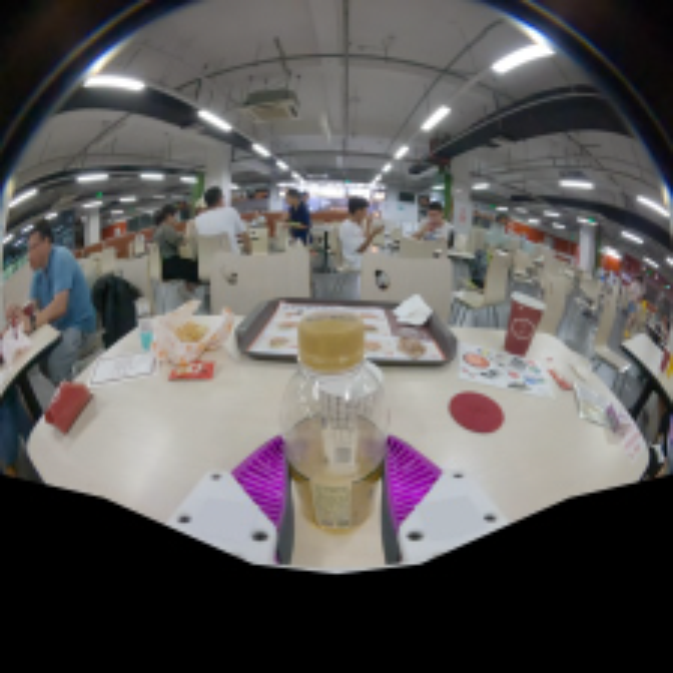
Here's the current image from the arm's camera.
Is there a white table in view?
yes
distance from camera to the surface at (407, 253)?
approx. 1707 mm
Does the red carton at (521, 325) lie farther from the camera than the surface at (166, 362)? Don't guess: give 'NOT_FOUND' if it isn't shown.
yes
If you stretched a string from the surface at (485, 365) straight to the surface at (395, 395), how long would it be?
approx. 218 mm
For the log: distance between the surface at (133, 322) and the brown tray at (271, 338)? Don't guess: give 'NOT_FOUND' if it isn't shown.
approx. 880 mm
Find a red round lid. Give the pixel, then the depth in mm. Don't guess: give 'NOT_FOUND' if it isn't shown.
(476, 410), 335 mm
